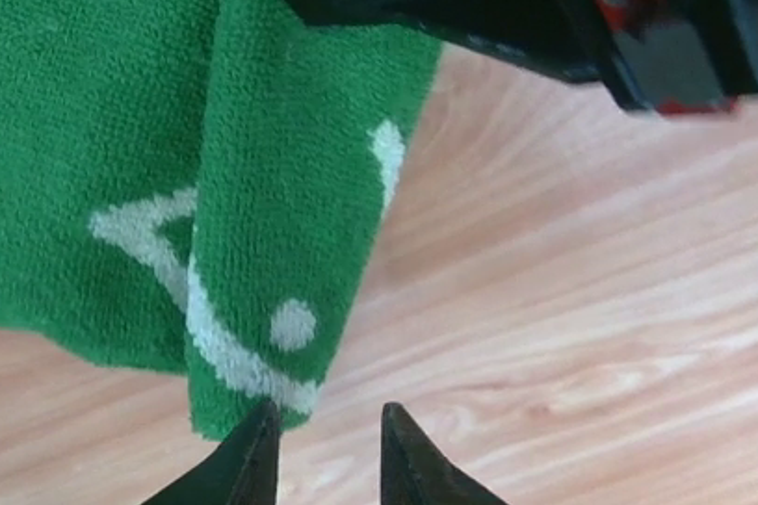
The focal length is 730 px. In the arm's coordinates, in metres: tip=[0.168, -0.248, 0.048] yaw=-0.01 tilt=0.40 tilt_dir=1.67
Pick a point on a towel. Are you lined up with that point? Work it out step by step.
Towel: pixel (34, 104)
Spot straight below the gripper: (332, 390)
Offset right in the image ≈ -0.062 m
Offset up in the image ≈ 0.060 m
Image right, in the arm's axes = (cos(yaw), sin(yaw)) = (cos(-0.01), sin(-0.01)) = (1.000, -0.010)
Image up, in the arm's axes = (-sin(yaw), cos(yaw)) = (0.010, 1.000)
Move = offset right × image right + offset up × image up = -0.062 × (1.000, -0.010) + 0.060 × (0.010, 1.000) = (-0.061, 0.061) m
New position = tip + move = (0.168, -0.248) + (-0.061, 0.061) = (0.107, -0.187) m
Length of the move = √((-0.061)² + 0.061²) = 0.086 m
Lined up (within 0.02 m)? 0.086 ≥ 0.02, so no
